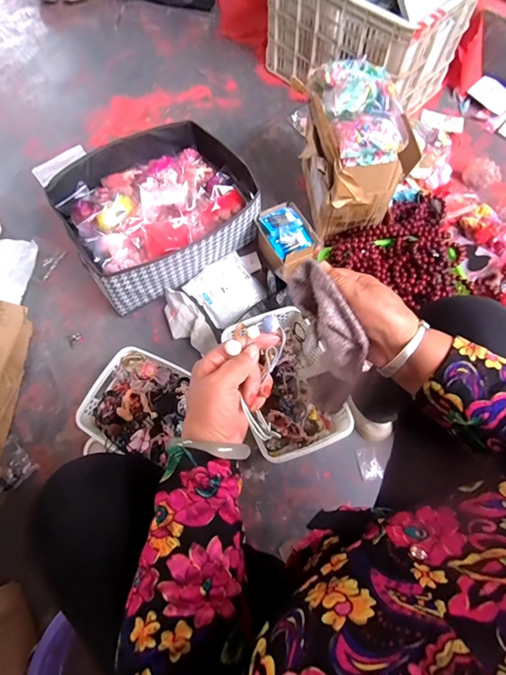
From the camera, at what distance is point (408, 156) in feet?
2.618

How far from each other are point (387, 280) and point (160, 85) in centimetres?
104.4

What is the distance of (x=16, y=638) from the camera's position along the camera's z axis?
2.024 ft

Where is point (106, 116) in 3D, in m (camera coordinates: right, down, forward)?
(-0.473, -0.716, 1.226)

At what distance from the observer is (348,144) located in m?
0.759

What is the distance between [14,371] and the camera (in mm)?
853

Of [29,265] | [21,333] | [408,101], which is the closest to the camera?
[21,333]

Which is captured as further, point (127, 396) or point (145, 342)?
point (145, 342)

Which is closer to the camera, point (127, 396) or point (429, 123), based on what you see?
point (127, 396)

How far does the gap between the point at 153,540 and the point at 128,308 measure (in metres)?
0.682

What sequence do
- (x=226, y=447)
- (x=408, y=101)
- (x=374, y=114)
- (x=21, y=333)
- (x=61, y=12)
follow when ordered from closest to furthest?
(x=226, y=447)
(x=374, y=114)
(x=21, y=333)
(x=408, y=101)
(x=61, y=12)

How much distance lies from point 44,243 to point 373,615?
1102 mm

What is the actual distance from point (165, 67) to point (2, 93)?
0.562m

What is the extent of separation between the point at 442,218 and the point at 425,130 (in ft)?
1.045

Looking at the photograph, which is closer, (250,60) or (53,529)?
(53,529)

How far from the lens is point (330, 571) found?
0.936 ft

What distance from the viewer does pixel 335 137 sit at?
77.0 cm

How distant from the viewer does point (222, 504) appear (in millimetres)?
311

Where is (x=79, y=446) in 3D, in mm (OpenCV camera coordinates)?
(-376, 236, 819)

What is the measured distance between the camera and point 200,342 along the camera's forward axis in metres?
0.889

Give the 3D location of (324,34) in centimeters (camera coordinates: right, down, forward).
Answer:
(20.3, -85.3, 106.8)

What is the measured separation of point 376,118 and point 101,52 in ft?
3.746

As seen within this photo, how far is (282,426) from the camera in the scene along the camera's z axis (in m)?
0.773
